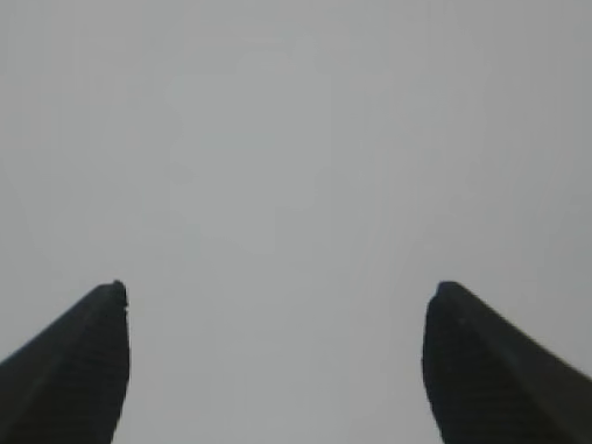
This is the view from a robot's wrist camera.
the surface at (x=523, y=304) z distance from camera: 50.1 centimetres
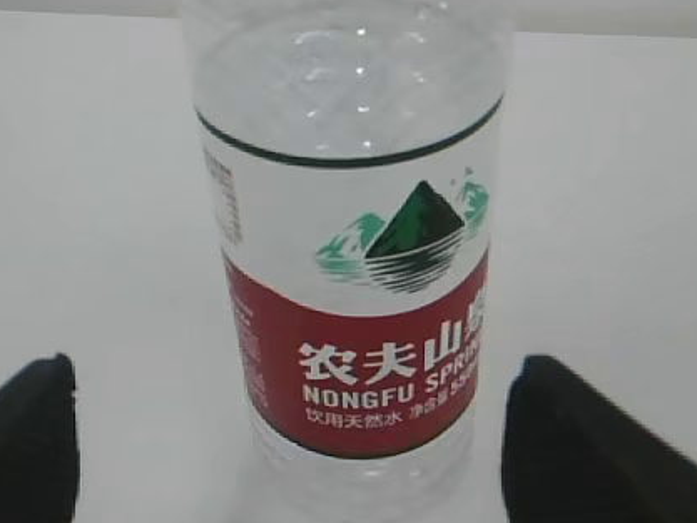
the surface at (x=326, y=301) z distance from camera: 17.1 centimetres
